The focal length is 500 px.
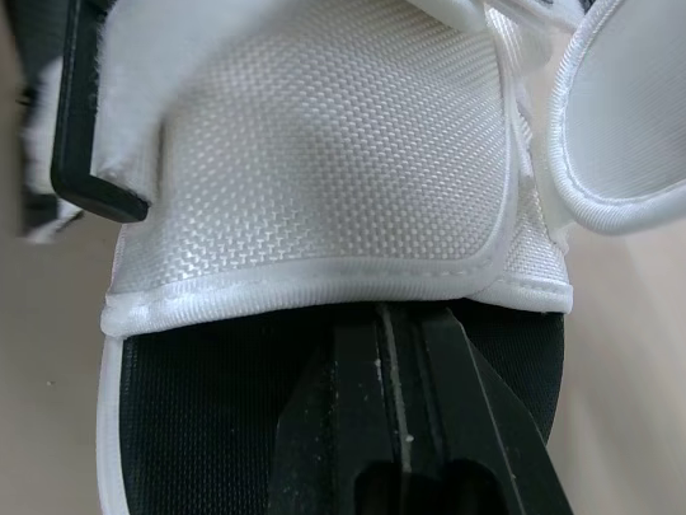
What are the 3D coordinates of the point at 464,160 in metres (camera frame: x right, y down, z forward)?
(0.021, -0.017, 0.087)

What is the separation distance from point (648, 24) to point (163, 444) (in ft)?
0.383

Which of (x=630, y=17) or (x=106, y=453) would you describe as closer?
(x=106, y=453)

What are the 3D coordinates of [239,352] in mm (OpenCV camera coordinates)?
(-17, 15, 80)

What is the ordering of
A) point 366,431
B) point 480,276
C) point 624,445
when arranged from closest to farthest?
point 366,431 → point 480,276 → point 624,445

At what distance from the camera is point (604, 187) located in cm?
10.0

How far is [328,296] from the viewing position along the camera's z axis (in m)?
0.067

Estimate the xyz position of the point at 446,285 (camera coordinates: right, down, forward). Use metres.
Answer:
(0.015, 0.004, 0.074)

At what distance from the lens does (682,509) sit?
14.0cm

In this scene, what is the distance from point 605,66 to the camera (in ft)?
0.346

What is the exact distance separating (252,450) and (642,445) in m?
0.127

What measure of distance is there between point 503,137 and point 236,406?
7.0 cm

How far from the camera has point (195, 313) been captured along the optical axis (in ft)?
0.223

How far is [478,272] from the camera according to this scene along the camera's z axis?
79mm

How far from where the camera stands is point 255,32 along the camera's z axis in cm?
7.1

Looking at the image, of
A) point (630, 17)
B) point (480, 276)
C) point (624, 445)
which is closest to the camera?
point (480, 276)

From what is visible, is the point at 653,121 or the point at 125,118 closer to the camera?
the point at 125,118

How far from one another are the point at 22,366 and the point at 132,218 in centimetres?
5.4

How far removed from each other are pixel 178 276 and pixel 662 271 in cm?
19.0

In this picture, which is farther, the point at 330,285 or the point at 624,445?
the point at 624,445

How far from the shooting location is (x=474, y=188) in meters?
0.086

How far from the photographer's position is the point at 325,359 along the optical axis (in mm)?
73
